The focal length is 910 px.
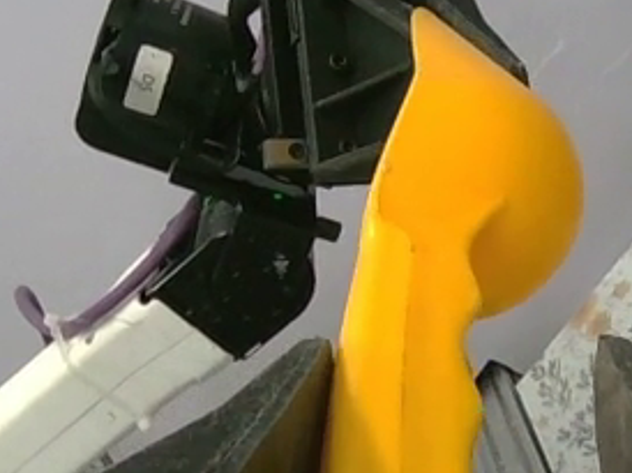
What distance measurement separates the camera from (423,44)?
21.1 cm

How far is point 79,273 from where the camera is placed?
828mm

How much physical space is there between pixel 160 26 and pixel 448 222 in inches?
9.64

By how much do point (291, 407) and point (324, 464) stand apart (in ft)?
0.06

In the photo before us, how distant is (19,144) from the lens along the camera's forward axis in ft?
2.54

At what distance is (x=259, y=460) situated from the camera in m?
0.10

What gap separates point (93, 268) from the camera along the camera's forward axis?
827mm

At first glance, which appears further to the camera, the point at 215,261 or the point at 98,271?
the point at 98,271

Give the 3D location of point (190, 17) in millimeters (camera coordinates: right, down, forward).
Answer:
(-50, -91, 389)

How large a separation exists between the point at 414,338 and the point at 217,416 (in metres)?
0.04

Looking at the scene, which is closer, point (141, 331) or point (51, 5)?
point (141, 331)

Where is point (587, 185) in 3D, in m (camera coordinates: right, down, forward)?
(0.258, -0.048, 0.836)

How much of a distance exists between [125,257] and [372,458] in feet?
2.38

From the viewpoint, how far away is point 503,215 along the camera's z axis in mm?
181

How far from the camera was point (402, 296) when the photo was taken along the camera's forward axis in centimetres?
15.2

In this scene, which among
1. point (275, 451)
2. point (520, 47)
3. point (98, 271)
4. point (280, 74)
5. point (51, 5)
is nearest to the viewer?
point (275, 451)

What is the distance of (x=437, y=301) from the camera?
6.01 inches

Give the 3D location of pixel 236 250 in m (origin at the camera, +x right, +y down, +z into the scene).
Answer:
(-0.034, 0.006, 0.425)

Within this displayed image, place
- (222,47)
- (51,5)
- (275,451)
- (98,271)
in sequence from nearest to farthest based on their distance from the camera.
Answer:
1. (275,451)
2. (222,47)
3. (51,5)
4. (98,271)

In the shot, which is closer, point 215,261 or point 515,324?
point 215,261

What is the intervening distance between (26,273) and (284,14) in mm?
561

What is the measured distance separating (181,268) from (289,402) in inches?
12.53

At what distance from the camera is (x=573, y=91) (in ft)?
2.61
